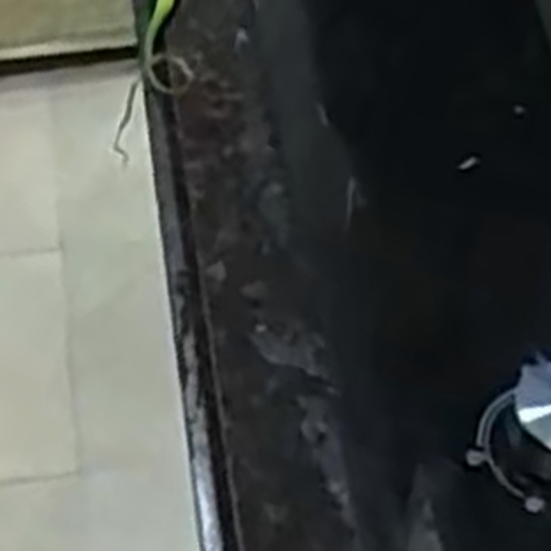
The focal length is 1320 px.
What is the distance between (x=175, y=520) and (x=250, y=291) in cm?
70.9

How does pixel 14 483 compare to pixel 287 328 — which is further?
pixel 14 483

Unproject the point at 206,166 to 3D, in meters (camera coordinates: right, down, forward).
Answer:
(-0.032, -0.051, 0.609)

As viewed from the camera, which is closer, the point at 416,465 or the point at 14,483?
the point at 416,465

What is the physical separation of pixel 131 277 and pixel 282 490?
38.73 inches

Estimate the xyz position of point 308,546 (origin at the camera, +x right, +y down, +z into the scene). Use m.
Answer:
(0.013, 0.105, 0.517)

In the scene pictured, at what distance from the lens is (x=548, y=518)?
0.510 m

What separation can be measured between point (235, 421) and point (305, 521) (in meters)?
0.050

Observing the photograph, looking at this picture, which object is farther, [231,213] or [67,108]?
[67,108]

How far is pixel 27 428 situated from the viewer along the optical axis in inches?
51.49

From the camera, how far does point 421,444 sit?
1.736 feet

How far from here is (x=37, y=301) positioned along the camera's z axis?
1369 millimetres

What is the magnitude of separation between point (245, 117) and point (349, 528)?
0.213m

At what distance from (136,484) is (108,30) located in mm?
515

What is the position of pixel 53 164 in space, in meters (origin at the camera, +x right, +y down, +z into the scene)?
(-0.262, -0.131, 1.540)

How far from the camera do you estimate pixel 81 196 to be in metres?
1.528

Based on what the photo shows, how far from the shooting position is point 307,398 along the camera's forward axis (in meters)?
0.547

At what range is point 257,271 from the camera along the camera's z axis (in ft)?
1.914

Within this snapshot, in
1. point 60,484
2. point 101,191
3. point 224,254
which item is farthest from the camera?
point 101,191

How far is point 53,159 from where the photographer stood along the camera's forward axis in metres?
1.539

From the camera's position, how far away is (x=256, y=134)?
612 millimetres

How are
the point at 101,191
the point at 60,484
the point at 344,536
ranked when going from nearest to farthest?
the point at 344,536
the point at 60,484
the point at 101,191

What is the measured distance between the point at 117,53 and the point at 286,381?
988mm
